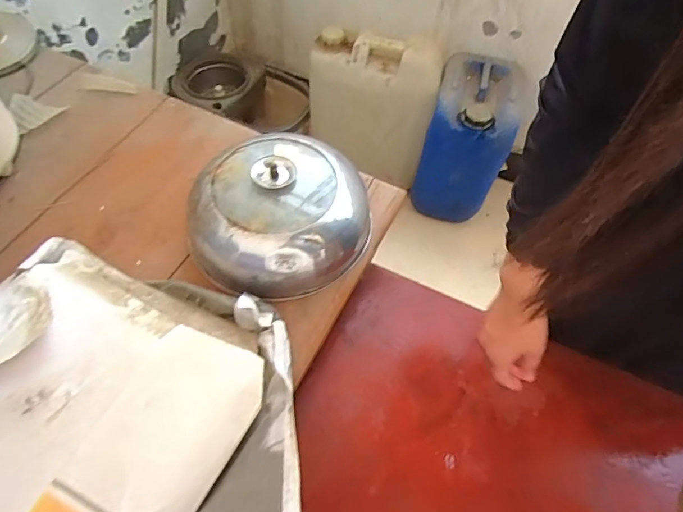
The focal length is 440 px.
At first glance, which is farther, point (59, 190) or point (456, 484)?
point (59, 190)

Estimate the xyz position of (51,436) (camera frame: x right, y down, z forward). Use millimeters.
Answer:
(-281, 176, 426)

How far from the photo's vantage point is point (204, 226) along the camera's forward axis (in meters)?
0.559

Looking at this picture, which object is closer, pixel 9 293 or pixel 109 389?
pixel 109 389

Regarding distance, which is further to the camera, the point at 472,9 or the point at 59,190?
the point at 472,9

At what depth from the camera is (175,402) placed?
17.54 inches

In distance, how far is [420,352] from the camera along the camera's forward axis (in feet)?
2.018

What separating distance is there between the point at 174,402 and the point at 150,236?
276 millimetres

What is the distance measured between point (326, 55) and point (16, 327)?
3.102 feet

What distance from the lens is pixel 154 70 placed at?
1.342 meters

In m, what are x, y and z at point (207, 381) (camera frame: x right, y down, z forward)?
(-0.140, 0.131, 0.459)

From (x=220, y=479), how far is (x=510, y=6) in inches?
49.54

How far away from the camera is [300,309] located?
572 millimetres

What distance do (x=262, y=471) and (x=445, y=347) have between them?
30.4 cm

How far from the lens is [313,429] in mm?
546

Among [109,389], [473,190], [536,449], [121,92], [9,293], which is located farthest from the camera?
[473,190]

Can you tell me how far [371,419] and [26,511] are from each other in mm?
365

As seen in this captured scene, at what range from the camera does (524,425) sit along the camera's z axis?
0.567 meters

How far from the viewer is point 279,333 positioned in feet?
1.708

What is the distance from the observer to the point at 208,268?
0.572 metres

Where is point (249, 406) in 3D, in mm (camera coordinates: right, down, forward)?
(-96, 158, 459)

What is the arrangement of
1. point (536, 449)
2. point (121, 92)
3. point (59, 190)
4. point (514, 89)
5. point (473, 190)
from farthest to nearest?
point (473, 190) > point (514, 89) > point (121, 92) > point (59, 190) > point (536, 449)

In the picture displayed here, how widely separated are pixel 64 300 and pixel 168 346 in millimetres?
134
